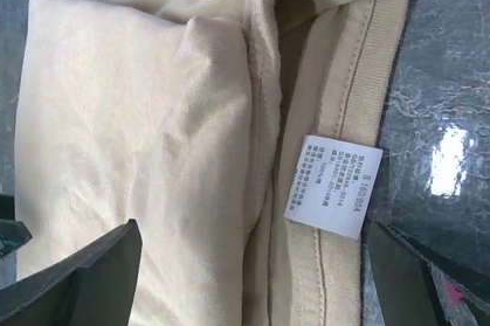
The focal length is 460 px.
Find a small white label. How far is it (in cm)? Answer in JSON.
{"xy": [336, 173], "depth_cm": 15.3}
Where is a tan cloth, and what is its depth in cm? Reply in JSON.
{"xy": [174, 91], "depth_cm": 16.4}
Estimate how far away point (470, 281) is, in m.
0.094
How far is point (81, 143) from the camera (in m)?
0.221
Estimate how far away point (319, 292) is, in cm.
16.8
